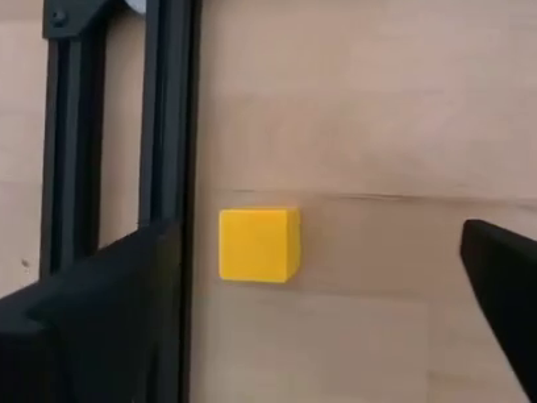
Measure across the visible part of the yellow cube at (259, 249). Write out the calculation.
Real span ≈ 3.0 cm
Edge pixels: (259, 208), (259, 281)
Apparent span = 281 - 208 = 73 px
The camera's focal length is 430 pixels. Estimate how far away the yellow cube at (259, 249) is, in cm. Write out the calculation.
Distance = focal length × real span / apparent span = 430 × 3.0 / 73 = 17.7 cm
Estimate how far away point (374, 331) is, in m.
0.19
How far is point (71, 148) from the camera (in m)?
0.21
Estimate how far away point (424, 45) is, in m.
0.19
